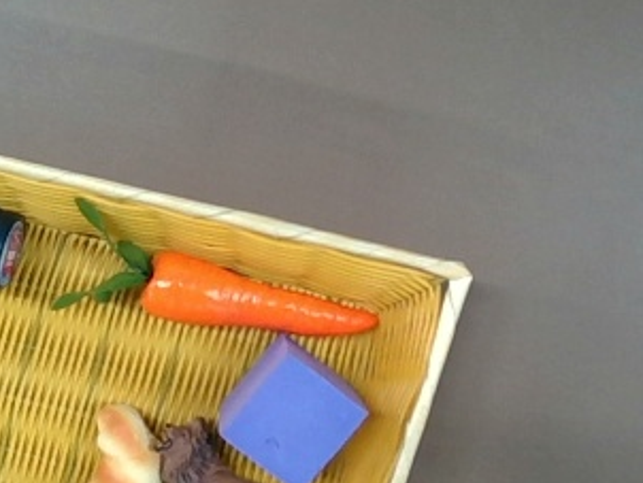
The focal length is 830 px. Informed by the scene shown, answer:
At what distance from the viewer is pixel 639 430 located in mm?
534

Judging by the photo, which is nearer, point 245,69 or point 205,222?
point 205,222

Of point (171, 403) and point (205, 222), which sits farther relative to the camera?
point (171, 403)

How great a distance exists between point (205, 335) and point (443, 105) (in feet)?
0.671

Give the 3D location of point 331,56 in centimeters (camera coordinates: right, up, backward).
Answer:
(0.5, 11.3, -51.3)

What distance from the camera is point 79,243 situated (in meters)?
0.502

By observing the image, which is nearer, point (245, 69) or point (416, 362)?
point (416, 362)

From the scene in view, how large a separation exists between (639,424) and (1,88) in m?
0.454

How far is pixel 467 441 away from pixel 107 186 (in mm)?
275

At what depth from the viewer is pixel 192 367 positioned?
0.510 meters

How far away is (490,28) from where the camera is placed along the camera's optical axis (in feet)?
1.703

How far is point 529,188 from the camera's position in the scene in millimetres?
524

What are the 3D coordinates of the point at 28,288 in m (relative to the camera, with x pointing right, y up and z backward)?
(-0.183, -0.029, -0.502)

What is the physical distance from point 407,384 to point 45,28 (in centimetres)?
30.7

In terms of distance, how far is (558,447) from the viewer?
53.1cm

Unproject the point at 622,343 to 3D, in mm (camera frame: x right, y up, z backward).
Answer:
(189, -65, -531)

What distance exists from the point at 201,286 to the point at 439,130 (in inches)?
6.91

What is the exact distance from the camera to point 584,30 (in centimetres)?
52.3

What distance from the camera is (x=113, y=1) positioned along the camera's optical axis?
1.651ft

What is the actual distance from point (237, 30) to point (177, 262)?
0.486ft

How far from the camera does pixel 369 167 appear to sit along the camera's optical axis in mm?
517
